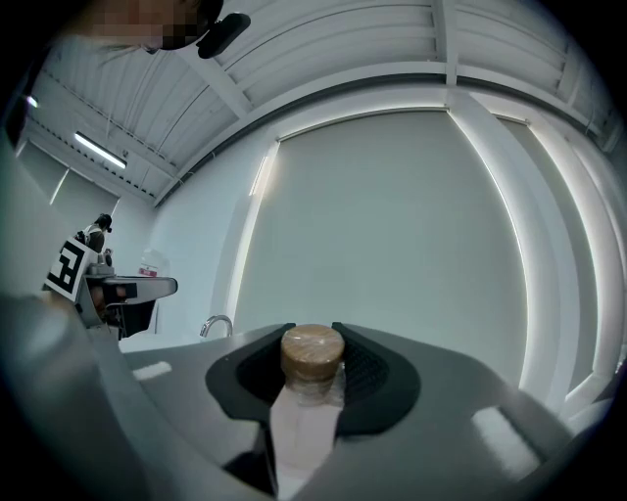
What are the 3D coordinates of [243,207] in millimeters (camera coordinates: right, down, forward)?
(-483, -286, 925)

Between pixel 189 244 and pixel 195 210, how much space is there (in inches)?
15.82

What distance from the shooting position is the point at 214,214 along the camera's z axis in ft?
3.19

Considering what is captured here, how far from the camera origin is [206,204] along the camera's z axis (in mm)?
1108

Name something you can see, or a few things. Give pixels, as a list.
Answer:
- small clear bottle (309,411)
- cap (313,352)

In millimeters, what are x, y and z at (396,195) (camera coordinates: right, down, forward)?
(416, -281, 674)

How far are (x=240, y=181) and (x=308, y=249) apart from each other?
75.7 cm

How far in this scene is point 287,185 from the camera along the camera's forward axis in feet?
3.26

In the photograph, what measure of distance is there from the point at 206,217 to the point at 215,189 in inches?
12.64

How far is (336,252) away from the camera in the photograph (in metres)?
0.70

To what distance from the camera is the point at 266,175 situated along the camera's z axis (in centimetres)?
112.4

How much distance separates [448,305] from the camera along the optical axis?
44.9 cm

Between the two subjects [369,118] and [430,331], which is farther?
[369,118]

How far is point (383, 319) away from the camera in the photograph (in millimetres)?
531

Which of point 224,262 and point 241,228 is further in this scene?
point 241,228

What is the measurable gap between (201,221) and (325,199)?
102.8 centimetres

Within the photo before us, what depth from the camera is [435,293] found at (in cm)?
48.6

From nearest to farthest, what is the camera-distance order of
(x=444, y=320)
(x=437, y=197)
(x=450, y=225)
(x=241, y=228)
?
(x=444, y=320)
(x=450, y=225)
(x=437, y=197)
(x=241, y=228)
